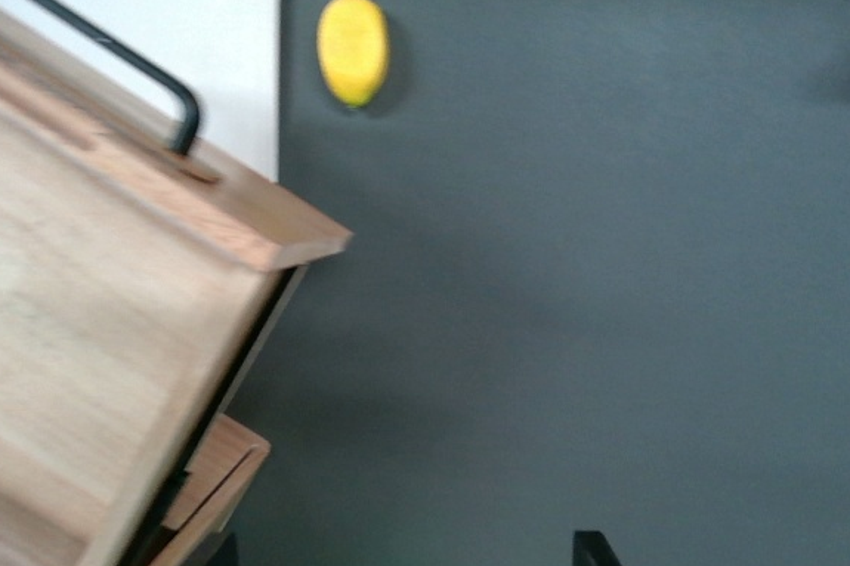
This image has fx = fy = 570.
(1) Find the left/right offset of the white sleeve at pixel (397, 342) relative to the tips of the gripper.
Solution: There isn't a white sleeve in this view.
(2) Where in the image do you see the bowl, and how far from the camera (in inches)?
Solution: I don't see the bowl anywhere in the frame.
